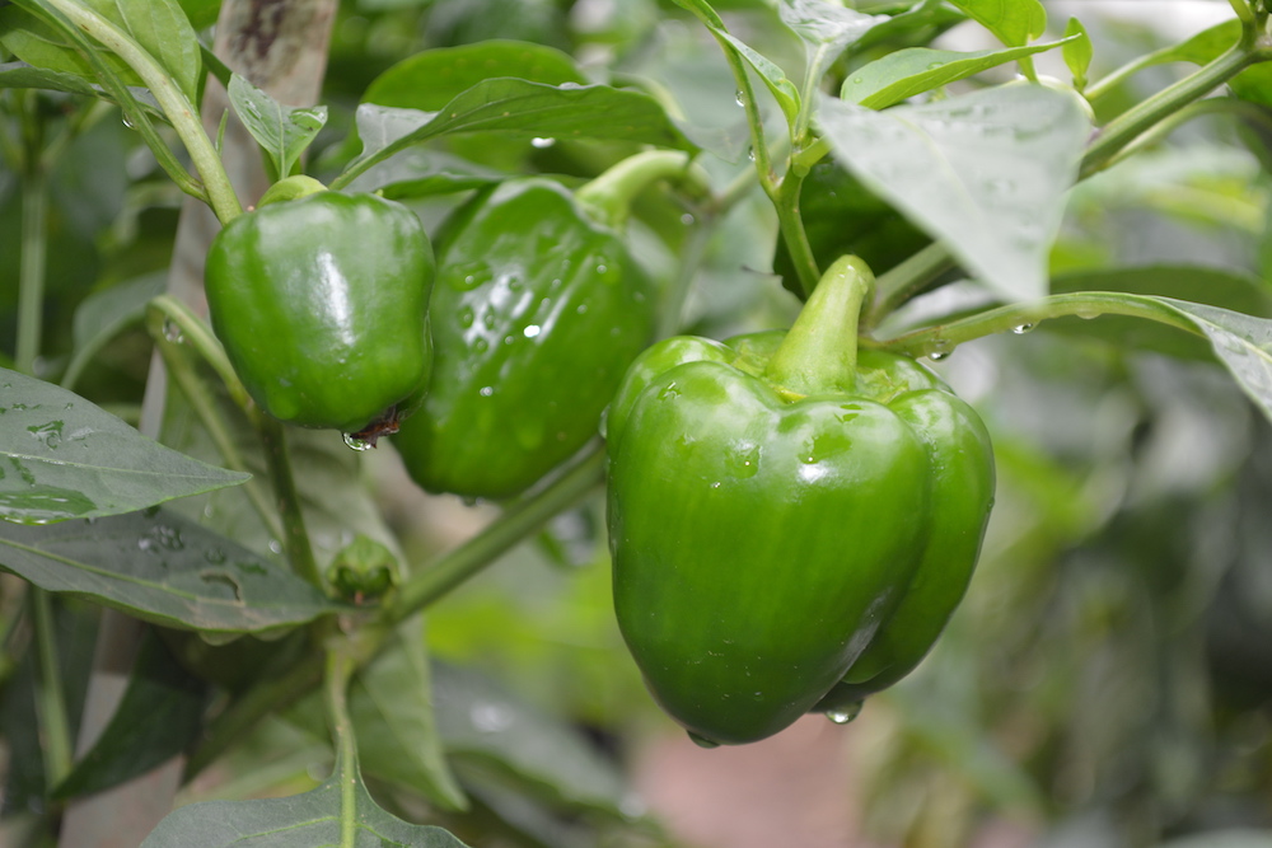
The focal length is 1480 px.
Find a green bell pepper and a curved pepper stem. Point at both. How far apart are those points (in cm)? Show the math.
Green bell pepper: pixel (786, 514), depth ≈ 29.8 cm
Curved pepper stem: pixel (824, 333), depth ≈ 32.1 cm
Gap across the image ≈ 3.9 cm
Depth gap = 32.1 − 29.8 = 2.3 cm
Distance = √(gap across the image² + depth gap²) = √(3.9² + 2.3²) = 4.5 cm
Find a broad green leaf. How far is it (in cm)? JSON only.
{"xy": [529, 118], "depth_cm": 33.1}
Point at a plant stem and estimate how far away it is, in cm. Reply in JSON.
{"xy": [1030, 317], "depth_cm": 32.3}
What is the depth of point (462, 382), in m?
0.38
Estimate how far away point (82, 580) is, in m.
0.31
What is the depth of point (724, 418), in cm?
30.2
